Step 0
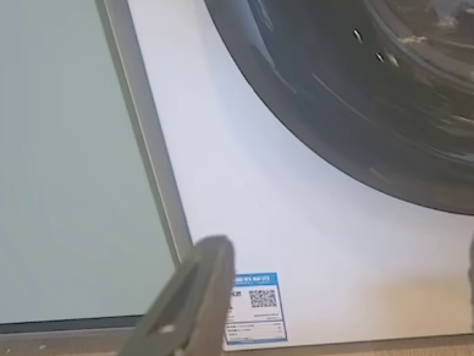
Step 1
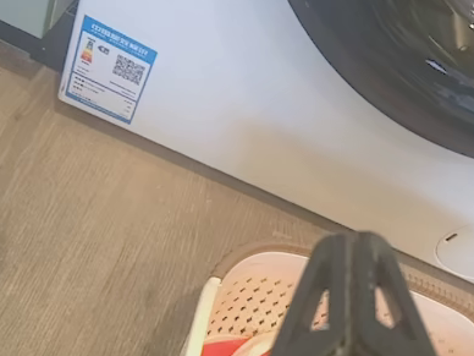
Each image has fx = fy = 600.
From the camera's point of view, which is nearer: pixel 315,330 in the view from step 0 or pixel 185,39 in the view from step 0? Pretty sure it's pixel 185,39 in the view from step 0.
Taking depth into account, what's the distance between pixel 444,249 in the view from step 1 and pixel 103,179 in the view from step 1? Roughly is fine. That's roughly 15 inches.
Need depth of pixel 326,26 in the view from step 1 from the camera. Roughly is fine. Somewhere near 18 inches.
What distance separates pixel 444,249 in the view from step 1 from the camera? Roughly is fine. The depth is 27 inches.
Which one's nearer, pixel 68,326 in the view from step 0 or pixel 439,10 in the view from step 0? Pixel 439,10 in the view from step 0.
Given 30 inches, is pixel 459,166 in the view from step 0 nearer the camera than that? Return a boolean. True
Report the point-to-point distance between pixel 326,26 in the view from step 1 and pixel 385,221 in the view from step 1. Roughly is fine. Close to 11 inches.
